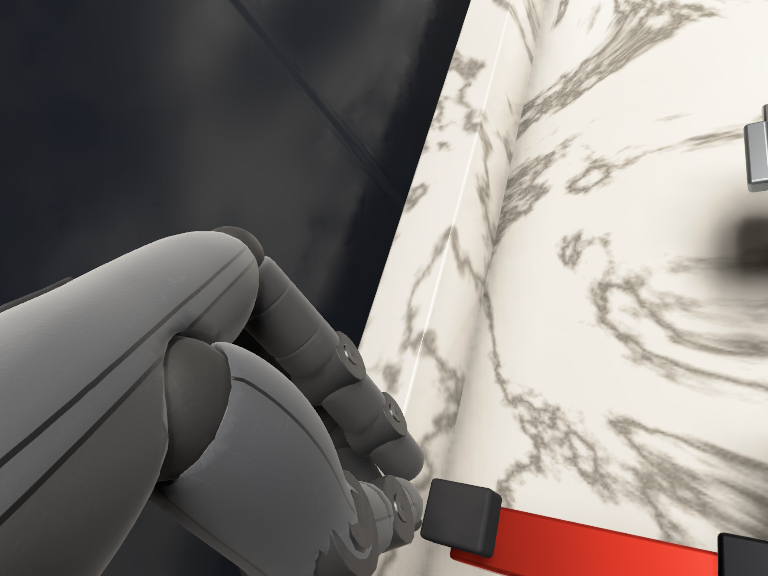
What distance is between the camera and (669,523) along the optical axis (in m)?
0.24

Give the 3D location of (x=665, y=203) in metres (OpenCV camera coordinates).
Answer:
(0.185, -0.055, 0.329)

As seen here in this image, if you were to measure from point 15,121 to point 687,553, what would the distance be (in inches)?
12.34

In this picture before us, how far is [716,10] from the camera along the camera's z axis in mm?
395

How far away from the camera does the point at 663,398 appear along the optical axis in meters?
0.27

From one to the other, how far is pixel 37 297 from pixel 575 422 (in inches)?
10.80

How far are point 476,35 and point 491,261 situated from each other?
8.75 inches

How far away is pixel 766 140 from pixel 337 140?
0.27 metres

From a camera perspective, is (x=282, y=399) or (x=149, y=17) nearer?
(x=282, y=399)

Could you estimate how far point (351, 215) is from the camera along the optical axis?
404mm

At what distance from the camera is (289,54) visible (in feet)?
1.18

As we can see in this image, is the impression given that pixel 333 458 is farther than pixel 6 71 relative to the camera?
No

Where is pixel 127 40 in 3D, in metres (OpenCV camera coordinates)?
(-0.136, -0.131, 0.266)

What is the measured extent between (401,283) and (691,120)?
0.23 meters

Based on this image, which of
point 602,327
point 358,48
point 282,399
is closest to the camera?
point 282,399

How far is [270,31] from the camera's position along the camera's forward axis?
34.7 centimetres

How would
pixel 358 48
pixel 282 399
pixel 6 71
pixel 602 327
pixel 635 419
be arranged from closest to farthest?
1. pixel 282 399
2. pixel 6 71
3. pixel 635 419
4. pixel 602 327
5. pixel 358 48

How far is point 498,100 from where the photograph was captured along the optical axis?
0.42m

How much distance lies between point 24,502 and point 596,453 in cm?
27.6

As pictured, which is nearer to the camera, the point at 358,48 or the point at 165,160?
the point at 165,160

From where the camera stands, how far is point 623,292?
31.3 centimetres

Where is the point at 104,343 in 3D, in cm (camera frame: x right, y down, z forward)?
(-3.9, 0.8, 7.1)

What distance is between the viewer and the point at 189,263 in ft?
0.33
